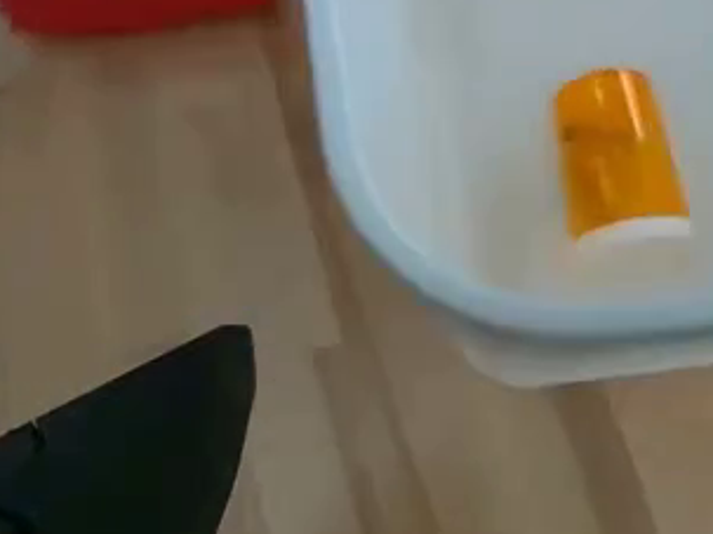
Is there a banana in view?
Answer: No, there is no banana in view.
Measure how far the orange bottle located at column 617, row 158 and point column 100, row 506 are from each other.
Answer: Approximately 23.5cm
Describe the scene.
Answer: A pale plastic container sits on a light wooden surface, with an orange bottle with a white end lying inside it. Part of a red object shows at the top left, and a dark gripper finger reaches in from the lower left.
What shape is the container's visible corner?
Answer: The container's visible corner is rounded.
